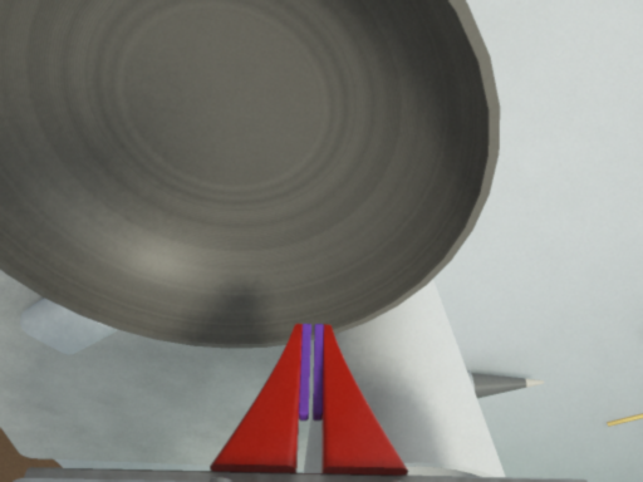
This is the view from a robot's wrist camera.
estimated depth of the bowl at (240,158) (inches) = 8.1
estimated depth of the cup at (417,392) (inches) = 7.3
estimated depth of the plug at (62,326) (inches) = 10.3
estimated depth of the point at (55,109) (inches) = 7.1
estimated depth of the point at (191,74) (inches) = 7.1
